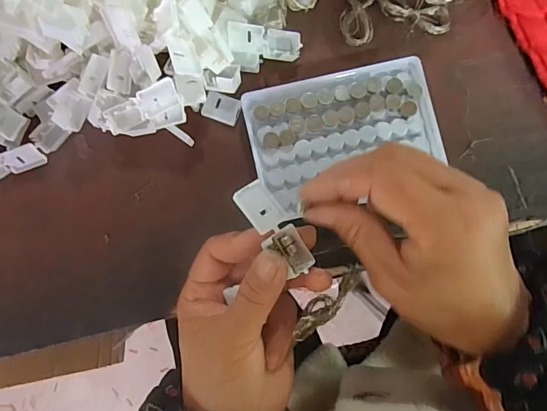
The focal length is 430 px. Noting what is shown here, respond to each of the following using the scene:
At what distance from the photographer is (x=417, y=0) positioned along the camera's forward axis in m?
0.315

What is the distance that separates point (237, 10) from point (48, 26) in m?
0.123

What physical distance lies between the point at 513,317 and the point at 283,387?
5.20 inches

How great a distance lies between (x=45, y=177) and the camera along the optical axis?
0.312 metres

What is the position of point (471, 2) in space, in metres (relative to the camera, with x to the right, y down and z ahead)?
(0.150, -0.154, 0.330)

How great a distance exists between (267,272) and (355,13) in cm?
21.2

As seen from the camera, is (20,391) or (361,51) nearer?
(361,51)

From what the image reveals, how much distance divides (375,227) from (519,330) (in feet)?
0.287

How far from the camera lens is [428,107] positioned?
30.6 cm

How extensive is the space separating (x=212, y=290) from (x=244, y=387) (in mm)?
57

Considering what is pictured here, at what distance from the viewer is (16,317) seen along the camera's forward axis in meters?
0.304

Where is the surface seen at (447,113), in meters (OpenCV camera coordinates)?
(0.129, -0.069, 0.323)

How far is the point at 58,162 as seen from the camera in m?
0.311

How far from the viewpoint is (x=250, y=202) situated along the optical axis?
0.231 metres

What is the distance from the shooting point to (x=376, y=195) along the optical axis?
197 millimetres

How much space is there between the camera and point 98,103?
0.294m

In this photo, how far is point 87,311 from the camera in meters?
0.300

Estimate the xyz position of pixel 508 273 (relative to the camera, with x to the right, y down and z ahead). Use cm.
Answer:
(11.1, 3.2, 20.6)

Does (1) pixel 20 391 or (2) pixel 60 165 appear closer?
(2) pixel 60 165

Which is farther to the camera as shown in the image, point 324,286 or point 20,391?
point 20,391

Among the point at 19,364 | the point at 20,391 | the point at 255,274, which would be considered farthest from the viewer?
the point at 20,391

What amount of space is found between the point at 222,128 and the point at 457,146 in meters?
0.175

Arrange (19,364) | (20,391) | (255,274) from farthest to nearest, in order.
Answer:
(20,391) > (19,364) > (255,274)
